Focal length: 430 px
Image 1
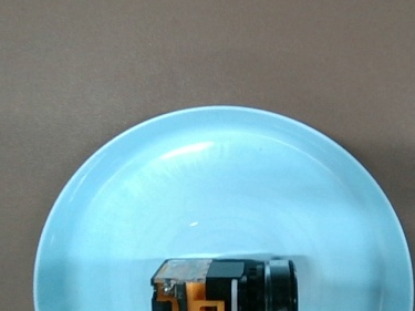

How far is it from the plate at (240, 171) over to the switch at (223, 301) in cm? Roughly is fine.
6
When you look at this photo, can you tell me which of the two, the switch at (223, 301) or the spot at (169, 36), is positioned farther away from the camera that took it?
spot at (169, 36)
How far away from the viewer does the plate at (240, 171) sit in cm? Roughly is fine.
22
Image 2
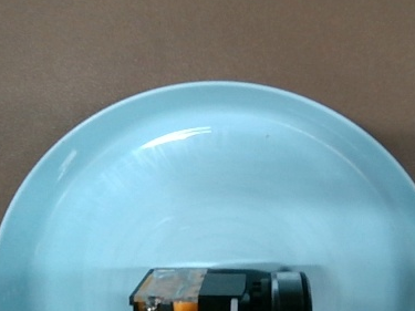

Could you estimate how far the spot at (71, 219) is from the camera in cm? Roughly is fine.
19
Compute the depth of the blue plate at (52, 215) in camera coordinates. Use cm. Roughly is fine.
18
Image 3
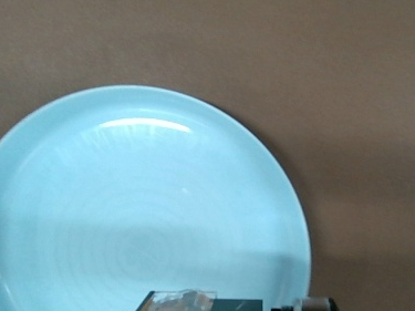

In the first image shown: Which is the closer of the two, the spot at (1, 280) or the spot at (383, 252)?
spot at (383, 252)
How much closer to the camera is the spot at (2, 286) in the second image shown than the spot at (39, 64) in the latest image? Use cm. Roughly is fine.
7
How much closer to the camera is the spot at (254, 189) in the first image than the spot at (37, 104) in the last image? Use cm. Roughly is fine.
3
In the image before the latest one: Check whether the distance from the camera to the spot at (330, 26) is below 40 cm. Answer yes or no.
yes
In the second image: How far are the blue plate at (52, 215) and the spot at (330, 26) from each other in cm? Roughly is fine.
14
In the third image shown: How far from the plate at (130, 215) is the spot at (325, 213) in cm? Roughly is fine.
11
